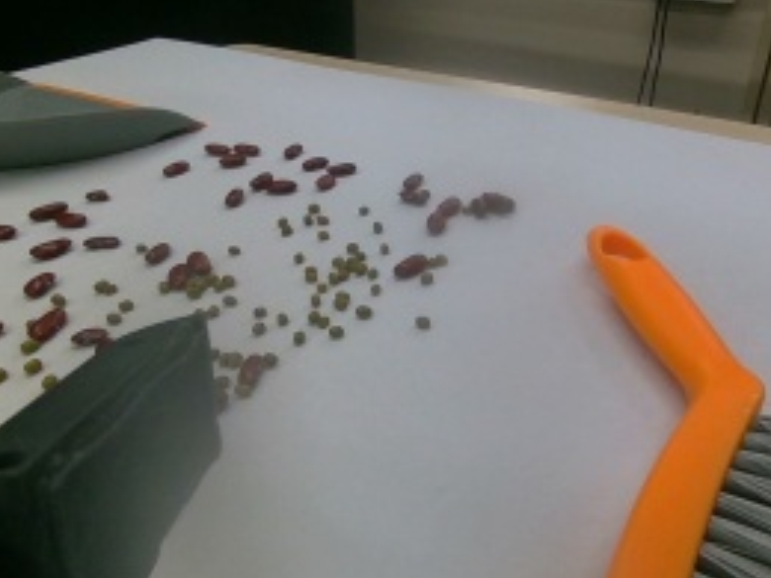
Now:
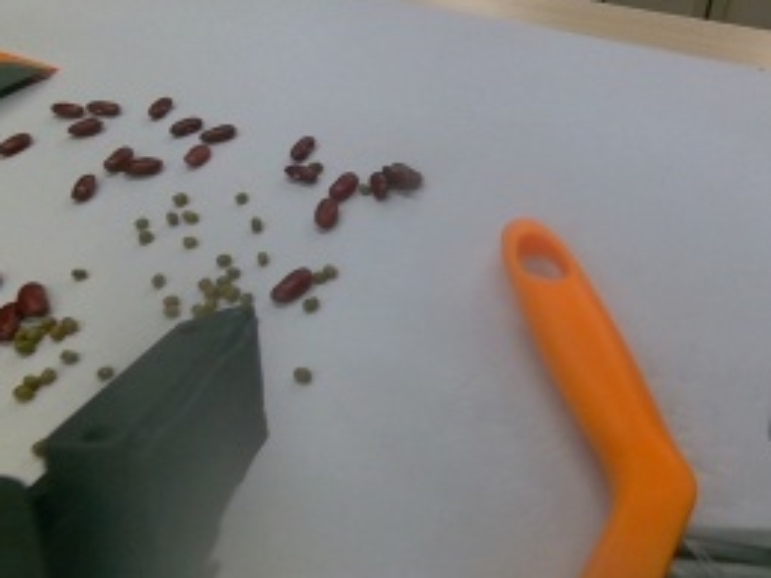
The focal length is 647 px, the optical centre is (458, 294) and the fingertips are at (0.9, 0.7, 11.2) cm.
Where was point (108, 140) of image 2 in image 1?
[251, 170]
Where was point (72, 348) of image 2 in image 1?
[232, 295]
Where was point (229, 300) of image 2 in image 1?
[357, 274]
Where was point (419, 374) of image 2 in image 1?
[520, 328]
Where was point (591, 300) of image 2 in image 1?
[667, 277]
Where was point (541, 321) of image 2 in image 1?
[624, 288]
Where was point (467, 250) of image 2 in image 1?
[556, 251]
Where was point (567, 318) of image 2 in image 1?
[648, 286]
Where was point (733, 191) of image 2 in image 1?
out of view
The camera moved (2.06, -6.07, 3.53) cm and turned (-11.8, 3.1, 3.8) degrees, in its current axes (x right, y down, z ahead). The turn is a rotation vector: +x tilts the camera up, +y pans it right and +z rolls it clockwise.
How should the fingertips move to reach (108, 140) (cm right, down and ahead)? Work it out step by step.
Match in image 1: (251, 170)
Lens distortion: small
Corrected for the turn = (251, 170) rotated by (11.8, -3.1, -3.8) degrees = (184, 37)
Shift in y = 37 - 140 = -103 px
Pixels from centre = 37 - 294 = -257 px
Depth = (focal length · move down - pixels from centre · move ahead) / shift = (647 · (-6.07) - (-257) · 3.53) / (-103) = (-3927.29 - (-907.21)) / (-103) = -3020.08 / (-103) = 29.3 cm
Right of the camera ≈ -16.0 cm
Down from the camera ≈ -7.1 cm
Offset = (right, down, depth) - fingertips = (-16.0, -7.1, 29.3) - (0.9, 0.7, 11.2) = (-16.9, -7.8, 18.1) cm
Is that point where the fingertips would close? no
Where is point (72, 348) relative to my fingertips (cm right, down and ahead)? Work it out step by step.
Match in image 1: (232, 295)
Lens distortion: small
Corrected for the turn = (232, 295) rotated by (11.8, -3.1, -3.8) degrees = (183, 176)
Shift in y = 176 - 348 = -172 px
Pixels from centre = 176 - 294 = -118 px
Depth = (focal length · move down - pixels from centre · move ahead) / shift = (647 · (-6.07) - (-118) · 3.53) / (-172) = (-3927.29 - (-416.54)) / (-172) = -3510.75 / (-172) = 20.4 cm
Right of the camera = (x - centre x) · depth / focal length = (72 - 458) · 20.4 / 647 = -12.2 cm
Down from the camera = (y - centre y) · depth / focal length = (348 - 294) · 20.4 / 647 = 1.7 cm
Offset = (right, down, depth) - fingertips = (-12.2, 1.7, 20.4) - (0.9, 0.7, 11.2) = (-13.1, 1.0, 9.2) cm
Is that point where the fingertips would close? no
